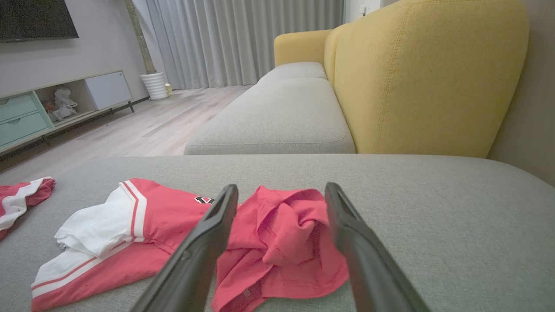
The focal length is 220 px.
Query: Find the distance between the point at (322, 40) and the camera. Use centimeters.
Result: 256.8 cm
